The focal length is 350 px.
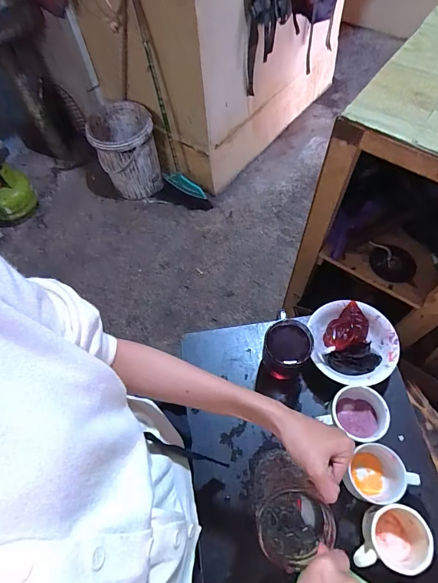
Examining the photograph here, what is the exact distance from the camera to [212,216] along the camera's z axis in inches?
64.90

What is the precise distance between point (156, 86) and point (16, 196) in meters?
0.785

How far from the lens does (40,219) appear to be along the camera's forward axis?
162.8 cm

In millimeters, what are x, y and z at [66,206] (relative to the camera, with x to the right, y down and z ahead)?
(-736, -412, 1687)

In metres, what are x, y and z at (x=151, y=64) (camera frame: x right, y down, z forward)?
(-0.240, -0.807, 1.242)

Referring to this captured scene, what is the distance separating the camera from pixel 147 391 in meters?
0.408

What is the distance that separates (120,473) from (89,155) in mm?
1818

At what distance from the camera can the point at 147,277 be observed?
152.3 cm

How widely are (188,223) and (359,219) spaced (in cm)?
101.3

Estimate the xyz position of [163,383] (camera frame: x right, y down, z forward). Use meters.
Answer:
(-0.064, 0.107, 0.406)

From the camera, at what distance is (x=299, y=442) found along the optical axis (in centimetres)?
36.8

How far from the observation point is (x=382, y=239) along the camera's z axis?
0.774m

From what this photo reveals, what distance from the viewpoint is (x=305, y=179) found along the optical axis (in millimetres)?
1708

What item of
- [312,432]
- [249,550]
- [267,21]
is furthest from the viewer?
[267,21]

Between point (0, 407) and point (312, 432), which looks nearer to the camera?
point (0, 407)

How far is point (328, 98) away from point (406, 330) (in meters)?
1.726

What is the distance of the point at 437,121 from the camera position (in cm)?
51.3

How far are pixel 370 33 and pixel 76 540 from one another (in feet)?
8.895

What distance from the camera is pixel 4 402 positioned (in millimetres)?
225

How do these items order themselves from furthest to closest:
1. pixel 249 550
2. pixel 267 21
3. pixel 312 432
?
1. pixel 267 21
2. pixel 249 550
3. pixel 312 432

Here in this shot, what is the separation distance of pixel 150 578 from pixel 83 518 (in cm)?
14.1

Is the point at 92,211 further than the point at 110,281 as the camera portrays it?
Yes

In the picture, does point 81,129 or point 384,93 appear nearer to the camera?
point 384,93
